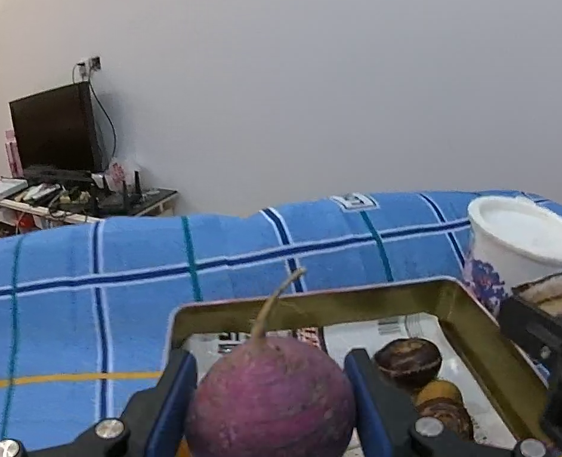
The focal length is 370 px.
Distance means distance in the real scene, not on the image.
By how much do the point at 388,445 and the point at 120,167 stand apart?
5.584ft

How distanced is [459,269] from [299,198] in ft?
3.430

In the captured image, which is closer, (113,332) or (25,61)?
(113,332)

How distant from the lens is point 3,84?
6.021 ft

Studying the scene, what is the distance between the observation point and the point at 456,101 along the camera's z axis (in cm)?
97.6

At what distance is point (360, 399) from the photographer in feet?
0.301

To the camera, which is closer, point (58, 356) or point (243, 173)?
point (58, 356)

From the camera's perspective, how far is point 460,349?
9.23 inches

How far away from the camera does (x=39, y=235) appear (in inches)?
10.76

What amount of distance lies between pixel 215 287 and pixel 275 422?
0.649ft

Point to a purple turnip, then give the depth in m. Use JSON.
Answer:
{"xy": [269, 419], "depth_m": 0.077}

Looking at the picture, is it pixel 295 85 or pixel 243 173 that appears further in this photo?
pixel 243 173

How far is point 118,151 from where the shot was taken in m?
1.605

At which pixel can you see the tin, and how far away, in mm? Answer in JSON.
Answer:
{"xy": [328, 296], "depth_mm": 237}

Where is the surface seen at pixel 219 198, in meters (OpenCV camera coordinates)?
(-0.251, -0.123, 1.479)

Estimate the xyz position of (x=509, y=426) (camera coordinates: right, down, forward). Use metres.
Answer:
(0.144, 0.117, 0.168)

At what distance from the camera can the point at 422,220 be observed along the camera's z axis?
32.4 centimetres

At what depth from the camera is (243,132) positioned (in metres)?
1.320

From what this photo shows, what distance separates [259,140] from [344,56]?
435 millimetres
